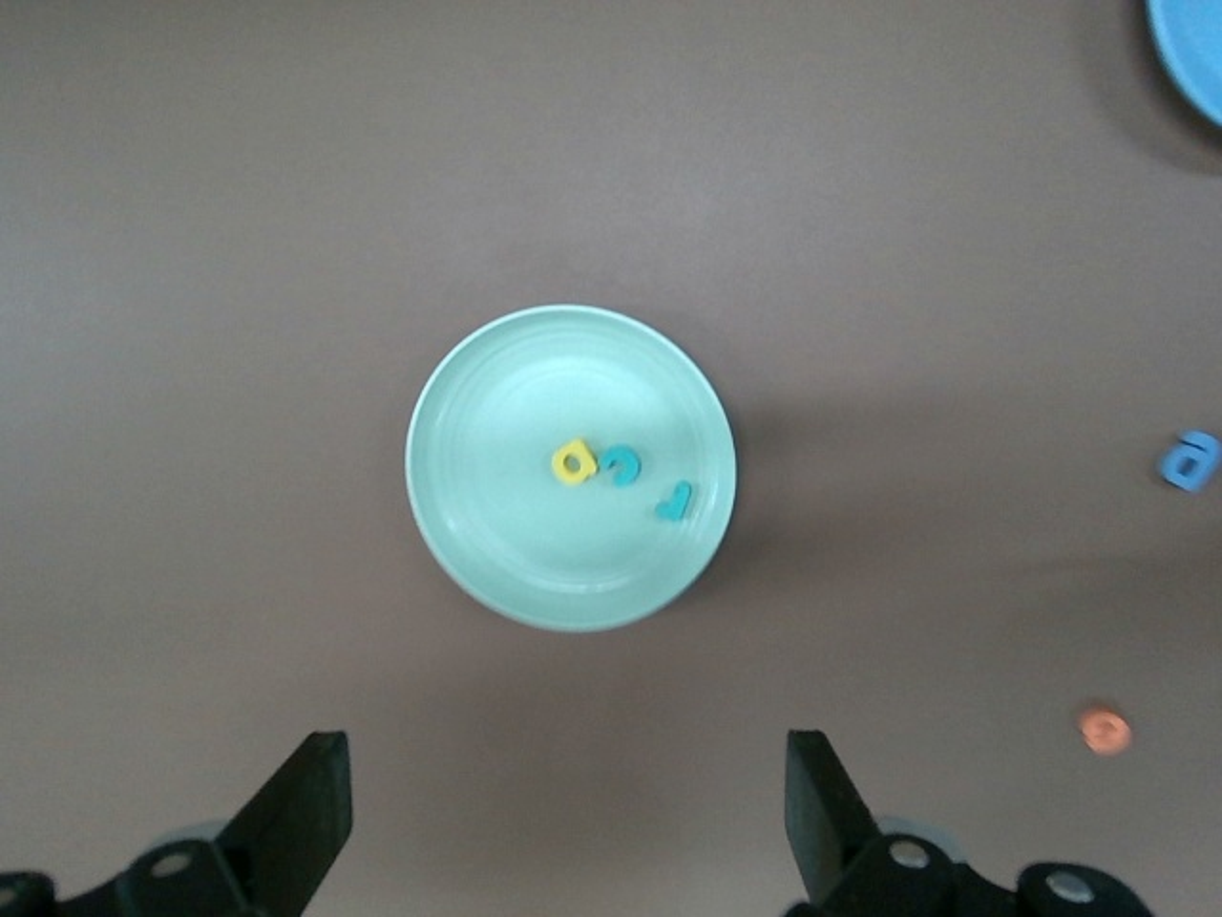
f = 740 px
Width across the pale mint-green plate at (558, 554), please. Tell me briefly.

Approximately 197 millimeters.

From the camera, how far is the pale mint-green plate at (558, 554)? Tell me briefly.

It's about 472 millimeters away.

